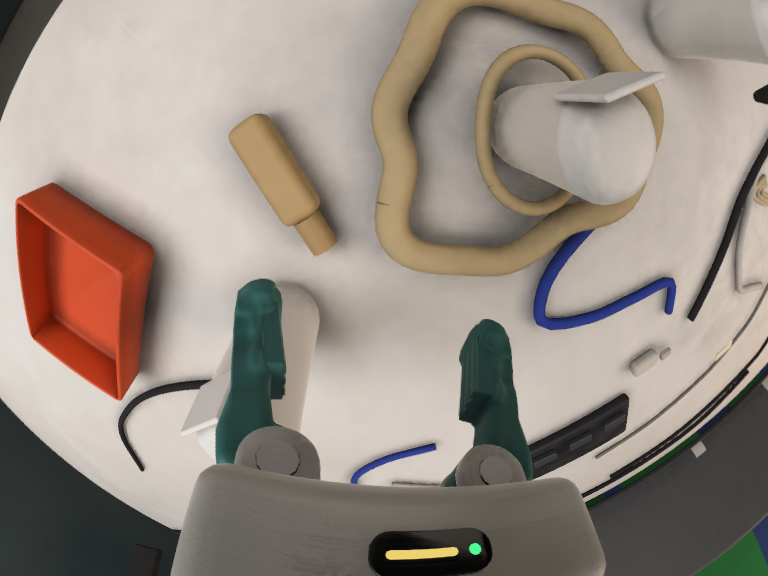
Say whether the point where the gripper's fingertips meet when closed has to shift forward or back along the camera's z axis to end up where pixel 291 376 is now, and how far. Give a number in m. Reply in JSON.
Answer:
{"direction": "forward", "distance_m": 0.080}

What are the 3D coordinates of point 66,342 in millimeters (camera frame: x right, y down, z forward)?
(-441, 76, 279)

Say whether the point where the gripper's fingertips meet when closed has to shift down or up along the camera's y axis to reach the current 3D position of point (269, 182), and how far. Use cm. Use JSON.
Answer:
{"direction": "up", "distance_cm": 8.9}

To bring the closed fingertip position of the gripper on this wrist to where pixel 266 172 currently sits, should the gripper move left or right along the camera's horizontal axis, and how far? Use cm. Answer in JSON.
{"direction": "left", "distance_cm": 8.1}

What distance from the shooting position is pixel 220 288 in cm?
28.6

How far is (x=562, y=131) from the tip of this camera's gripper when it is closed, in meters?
0.12

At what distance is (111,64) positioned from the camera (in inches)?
6.34

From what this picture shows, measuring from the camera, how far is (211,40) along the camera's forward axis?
0.17 meters

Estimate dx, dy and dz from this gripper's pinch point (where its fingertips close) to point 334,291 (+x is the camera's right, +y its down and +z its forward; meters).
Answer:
(-0.043, -0.010, 0.171)

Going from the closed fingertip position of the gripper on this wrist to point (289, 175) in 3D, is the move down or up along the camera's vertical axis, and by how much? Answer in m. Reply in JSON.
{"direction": "up", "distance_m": 0.093}

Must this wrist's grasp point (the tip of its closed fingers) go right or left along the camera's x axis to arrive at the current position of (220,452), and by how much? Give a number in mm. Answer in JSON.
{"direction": "left", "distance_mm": 32}

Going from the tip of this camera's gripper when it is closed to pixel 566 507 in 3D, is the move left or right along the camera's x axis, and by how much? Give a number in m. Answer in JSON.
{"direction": "right", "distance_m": 0.037}

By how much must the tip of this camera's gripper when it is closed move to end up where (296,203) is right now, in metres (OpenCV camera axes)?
(-0.061, -0.075, 0.098)

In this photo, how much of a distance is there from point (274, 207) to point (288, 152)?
0.140 feet

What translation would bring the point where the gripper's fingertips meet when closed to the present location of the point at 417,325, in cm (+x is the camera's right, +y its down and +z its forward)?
(3.7, 2.4, 19.6)

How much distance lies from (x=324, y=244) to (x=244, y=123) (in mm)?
111

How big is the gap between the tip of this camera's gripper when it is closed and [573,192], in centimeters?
12.7

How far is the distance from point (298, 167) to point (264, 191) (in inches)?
1.24

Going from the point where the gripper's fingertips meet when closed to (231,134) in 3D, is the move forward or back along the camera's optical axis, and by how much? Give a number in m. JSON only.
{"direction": "forward", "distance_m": 0.069}

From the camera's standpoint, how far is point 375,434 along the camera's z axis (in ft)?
1.36
